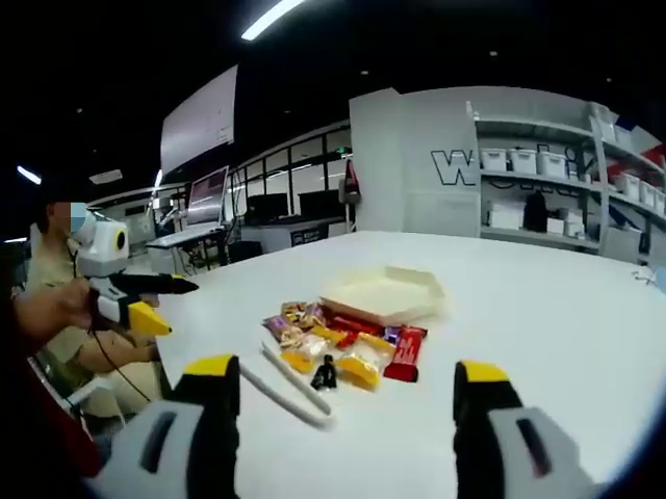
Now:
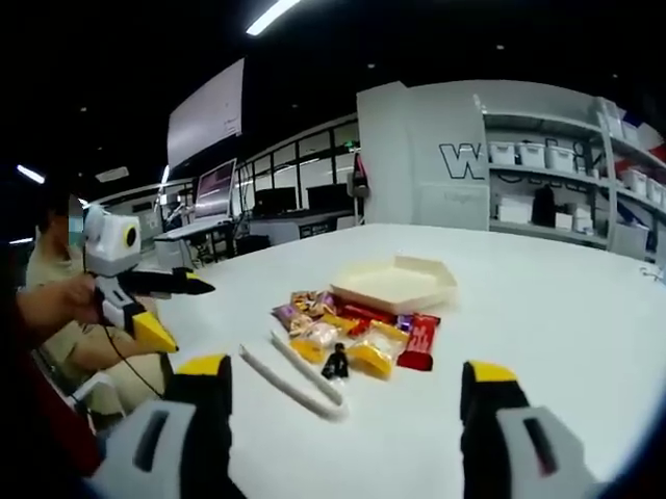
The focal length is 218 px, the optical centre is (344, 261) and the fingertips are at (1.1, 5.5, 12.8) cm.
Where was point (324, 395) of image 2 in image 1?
[314, 405]
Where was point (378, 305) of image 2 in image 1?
[366, 317]
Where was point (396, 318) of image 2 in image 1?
[384, 330]
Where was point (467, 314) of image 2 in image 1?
[455, 325]
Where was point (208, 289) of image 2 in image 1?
[195, 288]
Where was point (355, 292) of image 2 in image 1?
[344, 304]
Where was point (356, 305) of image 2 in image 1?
[345, 316]
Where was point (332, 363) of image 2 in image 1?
[321, 374]
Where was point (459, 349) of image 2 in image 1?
[446, 359]
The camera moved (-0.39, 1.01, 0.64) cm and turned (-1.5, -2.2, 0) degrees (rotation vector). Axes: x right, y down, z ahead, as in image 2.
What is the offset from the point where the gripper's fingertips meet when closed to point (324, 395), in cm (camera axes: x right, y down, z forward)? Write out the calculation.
In image 1: (314, 405)
Lens distortion: too large to triangulate
Estimated depth: about 16.7 cm
Right of the camera: about -1.8 cm
Down from the camera: about 12.0 cm
From the fingertips = (right, down, depth) - fingertips = (-1.8, 12.0, 16.7) - (1.1, 5.5, 12.8) = (-2.9, 6.5, 3.9) cm
Between the fingers? no
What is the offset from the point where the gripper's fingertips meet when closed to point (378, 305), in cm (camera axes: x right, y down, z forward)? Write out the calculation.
In image 1: (366, 317)
Lens distortion: small
With the camera's turn undone = (366, 317) rotated by (1.5, 2.2, 0) degrees = (374, 311)
Disparity in y = 311 - 305 = 6 px, too small to triangulate
Estimated depth: about 27.9 cm
Right of the camera = (x - centre x) * depth / focal length = (378 - 344) * 27.9 / 218 = 4.4 cm
Down from the camera = (y - centre y) * depth / focal length = (305 - 261) * 27.9 / 218 = 5.6 cm
From the fingertips = (right, down, depth) - fingertips = (4.4, 5.6, 27.9) - (1.1, 5.5, 12.8) = (3.3, 0.1, 15.1) cm
Between the fingers? no
